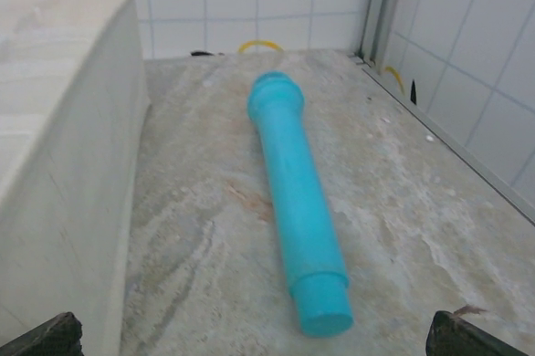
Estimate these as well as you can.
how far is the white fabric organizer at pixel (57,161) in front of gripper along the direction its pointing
About 0.050 meters
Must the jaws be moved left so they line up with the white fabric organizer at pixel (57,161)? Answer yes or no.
Yes
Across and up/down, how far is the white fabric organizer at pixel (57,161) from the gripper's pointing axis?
Left by 0.070 meters, then up by 0.030 meters
